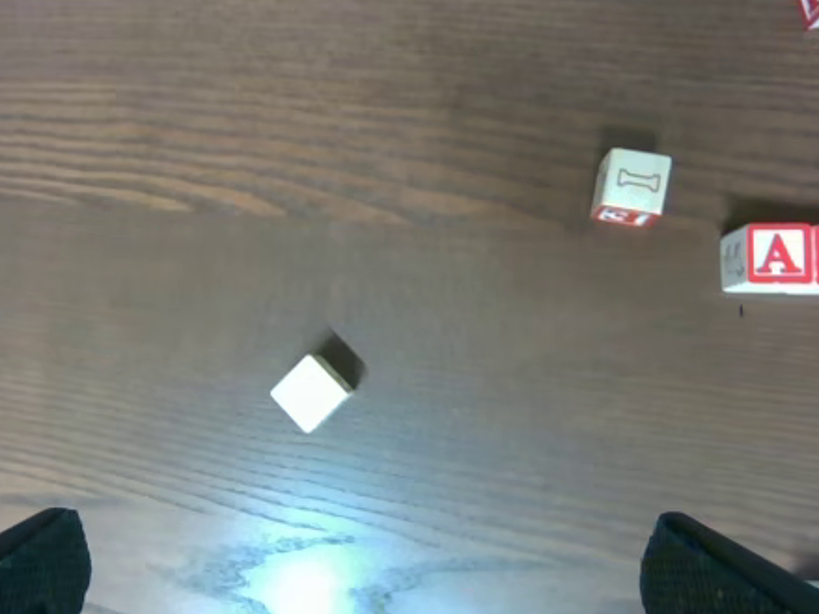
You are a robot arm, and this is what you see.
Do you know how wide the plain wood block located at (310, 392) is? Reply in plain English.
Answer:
My estimate is 3.3 centimeters.
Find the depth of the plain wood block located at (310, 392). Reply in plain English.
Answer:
I'd say 32.2 centimeters.
